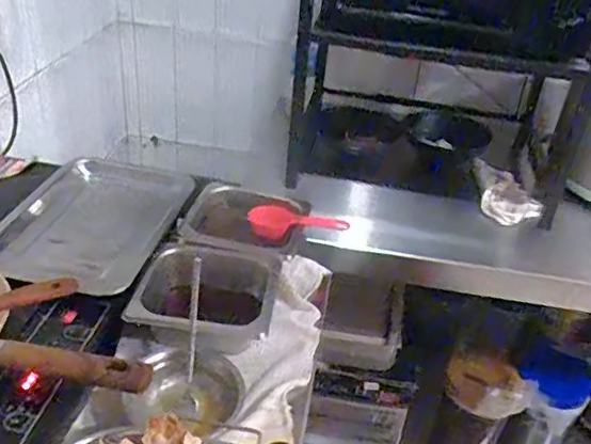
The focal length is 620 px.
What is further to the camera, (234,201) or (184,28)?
(184,28)

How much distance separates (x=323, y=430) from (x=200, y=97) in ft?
2.823

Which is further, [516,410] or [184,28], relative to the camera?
[184,28]

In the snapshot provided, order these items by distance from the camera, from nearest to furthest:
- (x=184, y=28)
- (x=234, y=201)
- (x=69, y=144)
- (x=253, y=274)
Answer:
(x=253, y=274) < (x=234, y=201) < (x=69, y=144) < (x=184, y=28)

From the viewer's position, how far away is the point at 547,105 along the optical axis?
128.3 centimetres

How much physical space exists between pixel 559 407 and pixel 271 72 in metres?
0.988

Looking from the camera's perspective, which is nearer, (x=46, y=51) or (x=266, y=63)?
(x=46, y=51)

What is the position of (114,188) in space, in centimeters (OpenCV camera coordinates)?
(-28.9, -5.4, 98.4)

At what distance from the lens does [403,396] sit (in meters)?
1.259

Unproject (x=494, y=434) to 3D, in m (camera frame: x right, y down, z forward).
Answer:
(0.443, 0.474, 1.371)

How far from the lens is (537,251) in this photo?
1.071 meters

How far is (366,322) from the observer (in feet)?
4.078

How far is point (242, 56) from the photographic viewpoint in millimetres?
1470

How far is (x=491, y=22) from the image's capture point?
2.754 ft

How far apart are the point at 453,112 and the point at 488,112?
7.6 cm

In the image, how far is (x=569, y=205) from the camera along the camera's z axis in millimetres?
1127

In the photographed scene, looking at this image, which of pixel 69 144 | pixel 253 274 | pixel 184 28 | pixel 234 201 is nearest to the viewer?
pixel 253 274

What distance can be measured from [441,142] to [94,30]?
2.800ft

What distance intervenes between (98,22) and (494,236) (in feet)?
3.327

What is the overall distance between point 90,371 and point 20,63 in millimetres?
729

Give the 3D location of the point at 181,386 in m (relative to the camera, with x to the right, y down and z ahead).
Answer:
(-0.130, 0.189, 0.704)

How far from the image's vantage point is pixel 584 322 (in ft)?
4.052

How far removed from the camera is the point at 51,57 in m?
1.224
